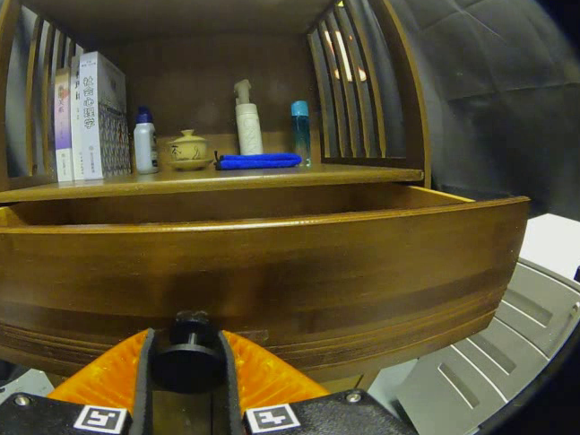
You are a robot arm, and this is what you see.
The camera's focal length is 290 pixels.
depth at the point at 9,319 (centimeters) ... 11.5
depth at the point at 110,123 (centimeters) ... 40.7
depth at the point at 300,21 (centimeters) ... 52.2
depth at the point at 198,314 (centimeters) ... 14.7
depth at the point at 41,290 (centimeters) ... 12.0
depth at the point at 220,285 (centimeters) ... 14.6
